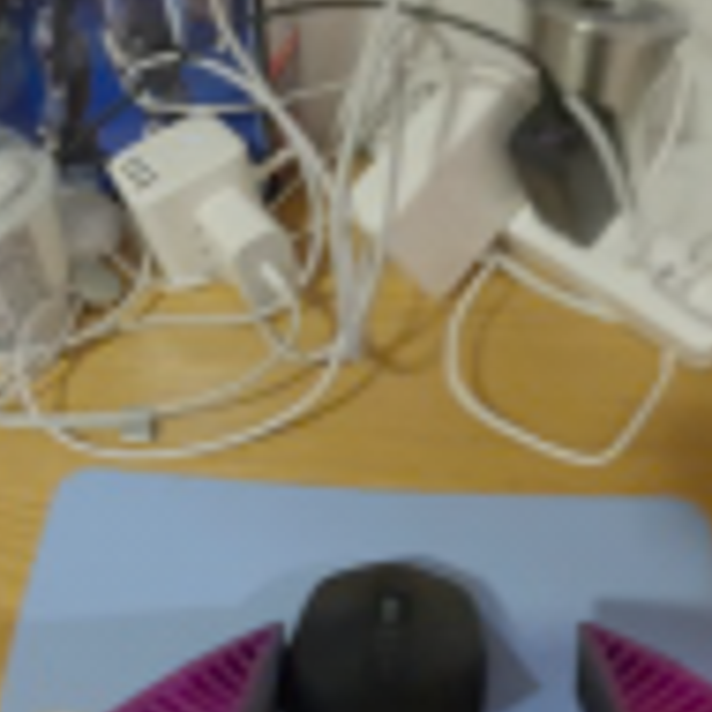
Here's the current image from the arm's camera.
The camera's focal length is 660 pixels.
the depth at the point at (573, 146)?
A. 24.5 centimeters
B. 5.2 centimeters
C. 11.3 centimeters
A. 24.5 centimeters
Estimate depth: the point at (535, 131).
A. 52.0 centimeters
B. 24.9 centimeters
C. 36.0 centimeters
B. 24.9 centimeters
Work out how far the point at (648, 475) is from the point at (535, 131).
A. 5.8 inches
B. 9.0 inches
A. 5.8 inches
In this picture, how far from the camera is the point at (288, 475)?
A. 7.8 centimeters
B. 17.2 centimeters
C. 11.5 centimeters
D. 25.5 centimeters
D. 25.5 centimeters
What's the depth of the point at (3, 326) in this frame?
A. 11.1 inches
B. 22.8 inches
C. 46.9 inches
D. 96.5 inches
A. 11.1 inches
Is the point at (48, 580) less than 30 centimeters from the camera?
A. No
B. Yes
B. Yes
